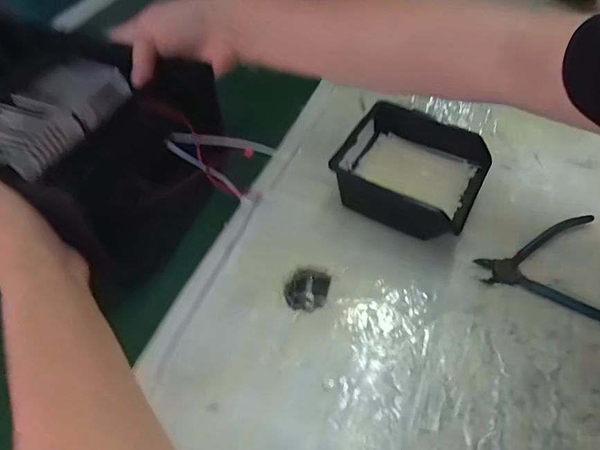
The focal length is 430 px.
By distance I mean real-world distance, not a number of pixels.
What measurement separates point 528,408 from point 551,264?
0.480 ft

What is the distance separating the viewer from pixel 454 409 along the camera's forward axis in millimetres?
320

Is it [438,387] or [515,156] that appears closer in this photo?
[438,387]

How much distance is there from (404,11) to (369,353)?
27.0 centimetres

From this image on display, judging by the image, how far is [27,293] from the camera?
28.0cm

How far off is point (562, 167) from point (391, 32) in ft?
0.896

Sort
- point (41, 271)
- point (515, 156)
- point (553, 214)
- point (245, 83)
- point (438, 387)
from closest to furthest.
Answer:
point (41, 271) < point (438, 387) < point (553, 214) < point (515, 156) < point (245, 83)

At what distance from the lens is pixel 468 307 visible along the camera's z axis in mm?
373

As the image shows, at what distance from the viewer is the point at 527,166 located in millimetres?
477

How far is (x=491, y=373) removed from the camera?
13.17 inches

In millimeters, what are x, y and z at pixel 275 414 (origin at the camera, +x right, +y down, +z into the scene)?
(-18, 141, 324)

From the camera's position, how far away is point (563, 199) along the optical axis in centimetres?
44.0

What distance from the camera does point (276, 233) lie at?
1.364 ft

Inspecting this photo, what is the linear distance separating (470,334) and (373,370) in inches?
3.55

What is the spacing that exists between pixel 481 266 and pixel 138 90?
0.370 meters

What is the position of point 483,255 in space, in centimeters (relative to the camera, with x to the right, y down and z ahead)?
(17.3, 2.9, 39.3)

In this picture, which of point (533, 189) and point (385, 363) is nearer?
point (385, 363)

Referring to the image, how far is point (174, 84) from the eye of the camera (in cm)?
42.9

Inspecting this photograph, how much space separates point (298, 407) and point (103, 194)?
0.262 m

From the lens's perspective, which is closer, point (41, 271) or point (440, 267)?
point (41, 271)

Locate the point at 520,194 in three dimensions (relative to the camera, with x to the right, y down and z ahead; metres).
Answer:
(0.239, -0.033, 0.449)

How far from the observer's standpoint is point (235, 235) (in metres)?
0.416

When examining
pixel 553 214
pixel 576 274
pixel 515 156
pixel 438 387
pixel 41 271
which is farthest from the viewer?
pixel 515 156
